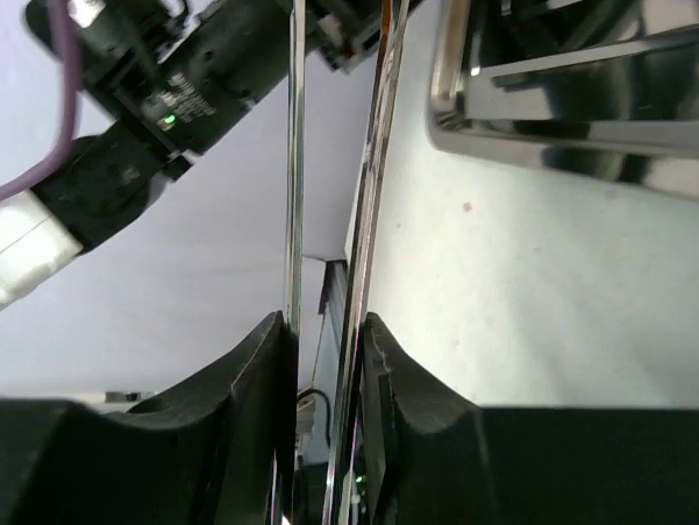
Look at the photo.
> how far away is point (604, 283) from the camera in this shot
162 millimetres
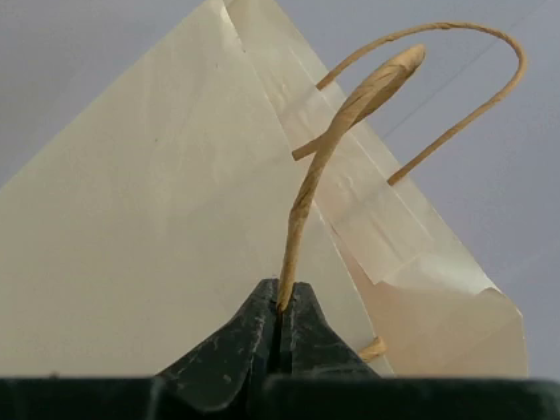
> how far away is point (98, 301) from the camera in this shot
257 millimetres
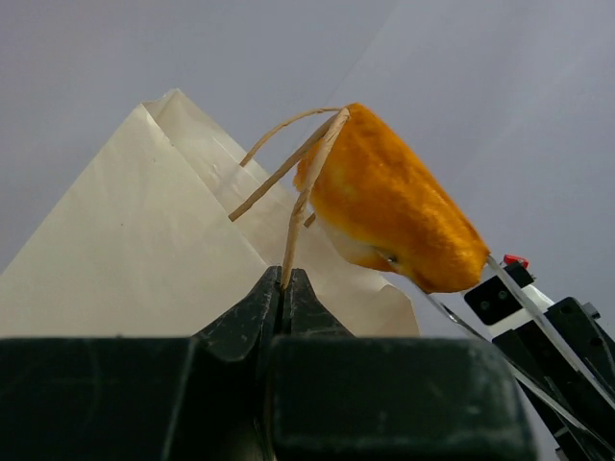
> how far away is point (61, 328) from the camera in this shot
240 millimetres
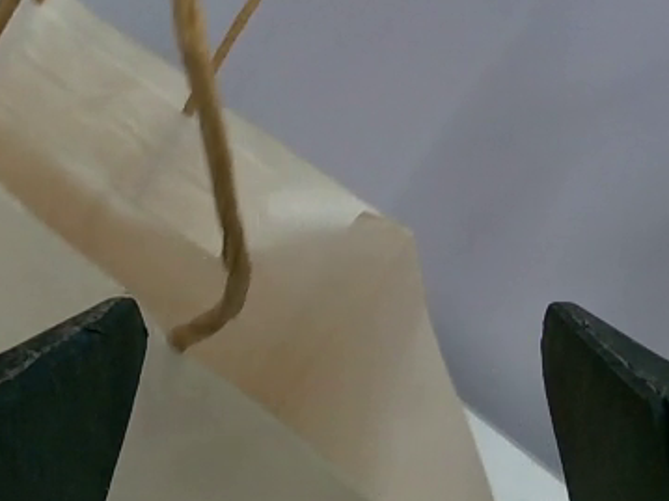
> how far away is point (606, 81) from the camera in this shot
562 millimetres
